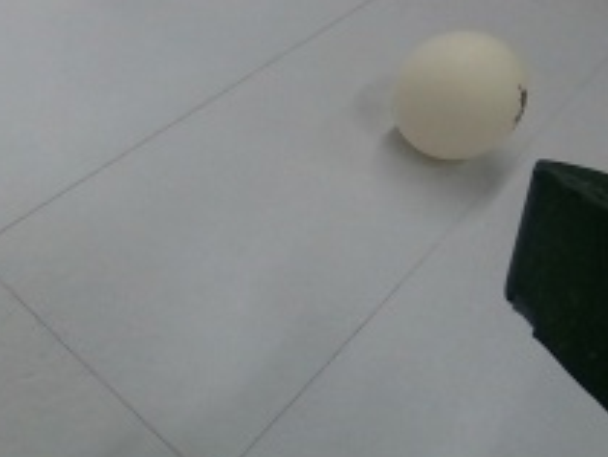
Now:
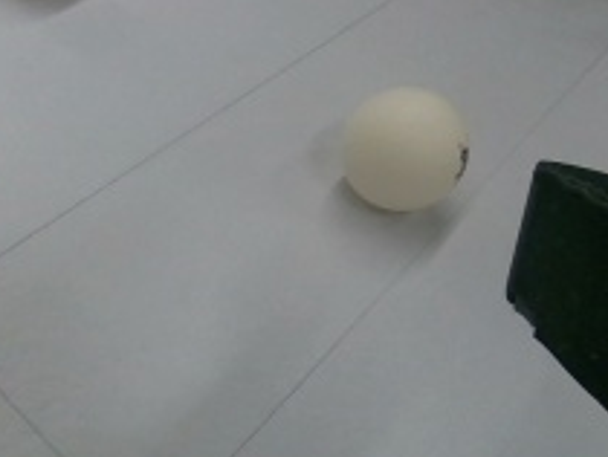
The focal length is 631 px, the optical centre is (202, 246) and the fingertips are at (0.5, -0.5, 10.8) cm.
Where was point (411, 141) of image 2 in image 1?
[466, 86]
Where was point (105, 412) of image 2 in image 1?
[161, 353]
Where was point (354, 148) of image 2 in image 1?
[406, 97]
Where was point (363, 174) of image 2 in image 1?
[415, 124]
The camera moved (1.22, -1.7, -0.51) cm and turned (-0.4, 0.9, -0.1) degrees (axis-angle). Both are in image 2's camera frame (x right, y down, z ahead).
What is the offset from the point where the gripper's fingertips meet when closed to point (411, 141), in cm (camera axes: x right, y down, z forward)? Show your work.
In image 1: (466, 86)
Lens distortion: small
Without the rotation = (466, 86) rotated by (0.4, -0.9, 0.1) degrees = (455, 83)
Parallax in y = 83 - 141 = -58 px
Pixels from centre = 83 - 246 = -163 px
Depth = (focal length * move down - pixels from centre * move ahead) / parallax = (631 * (-1.7) - (-163) * (-0.51)) / (-58) = (-1072.7 - 83.13) / (-58) = -1155.83 / (-58) = 19.9 cm
Right of the camera = (x - centre x) * depth / focal length = (411 - 202) * 19.9 / 631 = 6.6 cm
Down from the camera = (y - centre y) * depth / focal length = (141 - 246) * 19.9 / 631 = -3.3 cm
From the fingertips = (right, down, depth) - fingertips = (6.6, -3.3, 19.9) - (0.5, -0.5, 10.8) = (6.1, -2.8, 9.1) cm
Between the fingers? no
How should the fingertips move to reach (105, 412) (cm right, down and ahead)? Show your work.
In image 1: (161, 353)
Lens distortion: small
Without the rotation = (161, 353) rotated by (0.4, -0.9, 0.1) degrees = (151, 349)
Parallax in y = 349 - 412 = -63 px
Pixels from centre = 349 - 246 = 103 px
Depth = (focal length * move down - pixels from centre * move ahead) / parallax = (631 * (-1.7) - 103 * (-0.51)) / (-63) = (-1072.7 - (-52.53)) / (-63) = -1020.17 / (-63) = 16.2 cm
Right of the camera = (x - centre x) * depth / focal length = (105 - 202) * 16.2 / 631 = -2.5 cm
Down from the camera = (y - centre y) * depth / focal length = (412 - 246) * 16.2 / 631 = 4.3 cm
From the fingertips = (right, down, depth) - fingertips = (-2.5, 4.3, 16.2) - (0.5, -0.5, 10.8) = (-3.0, 4.8, 5.4) cm
Between the fingers? no
